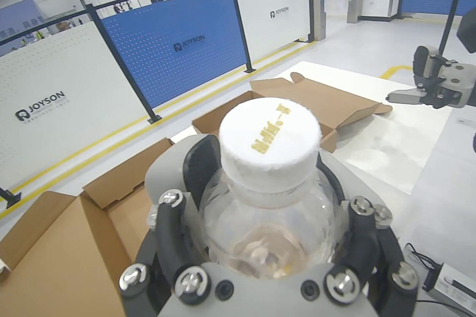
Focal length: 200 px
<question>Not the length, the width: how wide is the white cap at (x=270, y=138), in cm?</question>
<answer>About 3.8 cm.</answer>
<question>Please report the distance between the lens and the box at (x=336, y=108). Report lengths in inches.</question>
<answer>About 22.3 in.</answer>
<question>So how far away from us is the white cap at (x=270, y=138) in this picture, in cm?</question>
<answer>About 7.8 cm.</answer>
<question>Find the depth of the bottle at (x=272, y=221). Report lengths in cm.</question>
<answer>About 8.9 cm.</answer>
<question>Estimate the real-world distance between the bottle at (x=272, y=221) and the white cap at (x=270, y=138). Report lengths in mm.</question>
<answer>About 37 mm.</answer>
